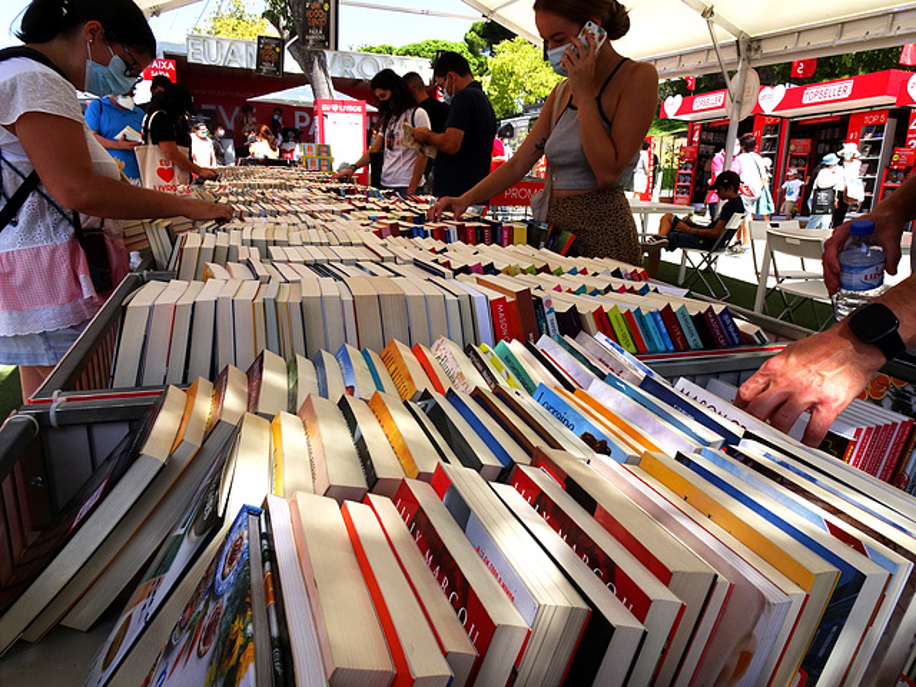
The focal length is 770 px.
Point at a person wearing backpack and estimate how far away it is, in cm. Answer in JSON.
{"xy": [394, 136], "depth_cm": 467.1}
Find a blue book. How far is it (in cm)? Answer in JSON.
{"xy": [692, 410], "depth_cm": 114.2}
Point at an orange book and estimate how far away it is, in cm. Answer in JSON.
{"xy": [394, 434], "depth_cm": 105.3}
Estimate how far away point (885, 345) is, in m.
1.189
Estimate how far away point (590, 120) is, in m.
2.230
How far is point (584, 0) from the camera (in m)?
2.215
